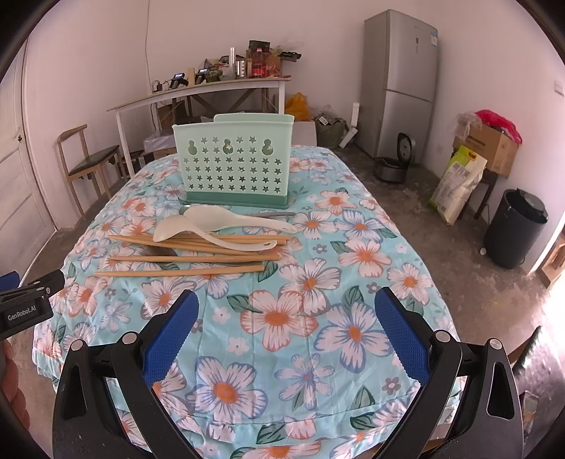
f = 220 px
Q: Find the floral tablecloth. Give the pixel, then the depth in cm. If it isn't there, say NOT_FOUND.
A: (300, 318), 19 cm
Q: Which object, the surface at (397, 250) or the surface at (446, 185), has more distance to the camera? Reply in plain English.
A: The surface at (446, 185) is further away.
Q: Give the pixel coordinates of the rice cooker. If it isn't there, say NOT_FOUND.
A: (392, 166)
Q: For this image, determine the depth of the surface at (459, 262). Answer in cm. No need to be exact. Reply in plain English.
A: About 91 cm from the camera.
Q: Which is further off, the surface at (467, 166) or the grey fridge at (403, 78)? Reply in plain English. If it isn't there, say NOT_FOUND.
A: The grey fridge at (403, 78), I'd say.
